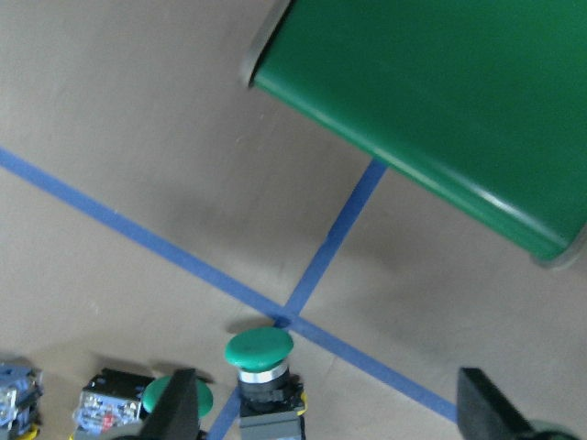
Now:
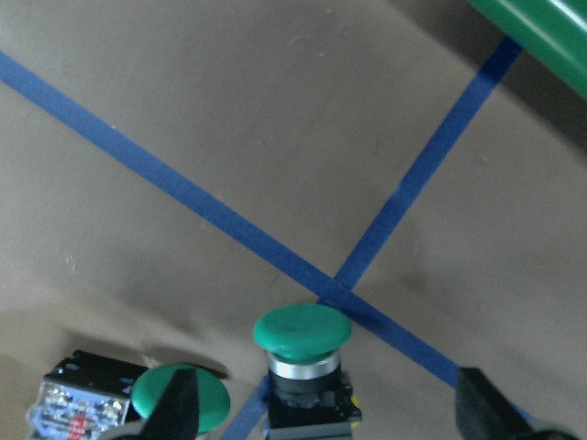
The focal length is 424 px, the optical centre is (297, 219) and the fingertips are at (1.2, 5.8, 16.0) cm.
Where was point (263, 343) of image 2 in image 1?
[230, 359]
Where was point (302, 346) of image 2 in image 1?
[257, 359]
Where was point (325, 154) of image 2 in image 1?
[269, 218]
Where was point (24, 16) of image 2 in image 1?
[48, 142]
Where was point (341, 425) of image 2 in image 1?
[291, 413]
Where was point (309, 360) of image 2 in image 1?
[263, 369]
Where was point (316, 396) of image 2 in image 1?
[269, 394]
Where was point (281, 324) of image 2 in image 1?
[241, 345]
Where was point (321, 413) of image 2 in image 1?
[275, 406]
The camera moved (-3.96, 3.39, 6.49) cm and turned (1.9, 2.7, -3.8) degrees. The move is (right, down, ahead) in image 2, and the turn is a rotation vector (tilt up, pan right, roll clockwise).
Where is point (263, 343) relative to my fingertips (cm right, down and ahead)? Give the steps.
Match in image 1: (230, 359)
Lens distortion: small
Corrected for the turn = (230, 359) rotated by (-1.9, -2.7, 3.8) degrees = (199, 371)
Shift in x = 199 - 263 = -64 px
Pixels from centre = 199 - 297 = -98 px
Depth = (focal length * move right - pixels from centre * move ahead) / shift = (424 * (-3.96) - (-98) * 6.49) / (-64) = (-1679.04 - (-636.02)) / (-64) = -1043.02 / (-64) = 16.3 cm
Right of the camera = (x - centre x) * depth / focal length = (263 - 297) * 16.3 / 424 = -1.3 cm
Down from the camera = (y - centre y) * depth / focal length = (343 - 219) * 16.3 / 424 = 4.8 cm
From the fingertips = (right, down, depth) - fingertips = (-1.3, 4.8, 16.3) - (1.2, 5.8, 16.0) = (-2.5, -1.0, 0.3) cm
Is that point where the fingertips would close? maybe
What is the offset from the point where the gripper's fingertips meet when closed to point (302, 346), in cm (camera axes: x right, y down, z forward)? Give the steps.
Match in image 1: (257, 359)
Lens distortion: small
Corrected for the turn = (257, 359) rotated by (-1.9, -2.7, 3.8) degrees = (226, 372)
Shift in x = 226 - 302 = -76 px
Pixels from centre = 226 - 297 = -71 px
Depth = (focal length * move right - pixels from centre * move ahead) / shift = (424 * (-3.96) - (-71) * 6.49) / (-76) = (-1679.04 - (-460.79)) / (-76) = -1218.25 / (-76) = 16.0 cm
Right of the camera = (x - centre x) * depth / focal length = (302 - 297) * 16.0 / 424 = 0.2 cm
Down from the camera = (y - centre y) * depth / focal length = (346 - 219) * 16.0 / 424 = 4.8 cm
From the fingertips = (right, down, depth) - fingertips = (0.2, 4.8, 16.0) - (1.2, 5.8, 16.0) = (-1.0, -1.0, 0.0) cm
Is that point where the fingertips would close? maybe
